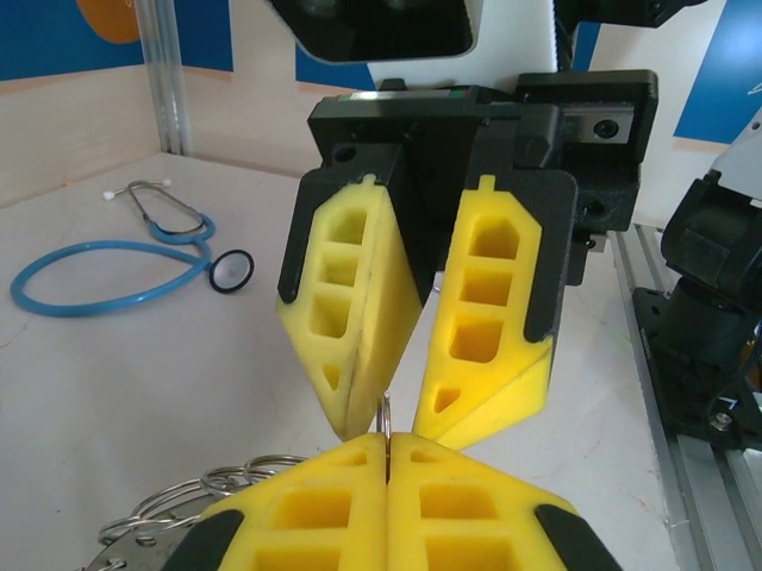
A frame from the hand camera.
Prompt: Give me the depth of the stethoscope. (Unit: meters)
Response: 0.449 m

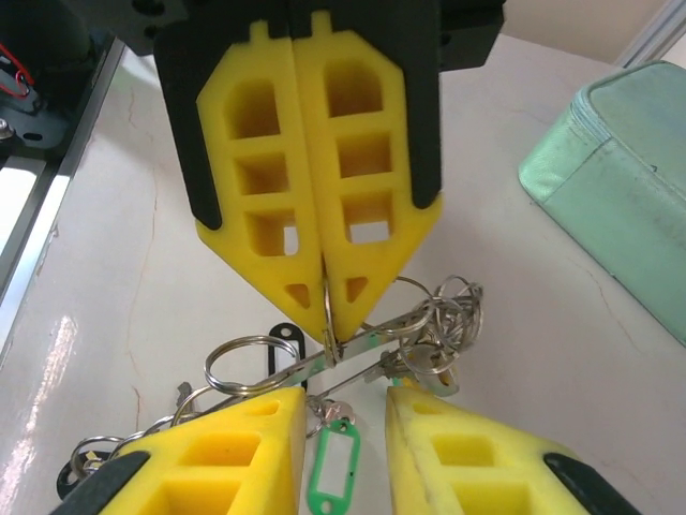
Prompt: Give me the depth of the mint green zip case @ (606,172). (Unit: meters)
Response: 0.336 m

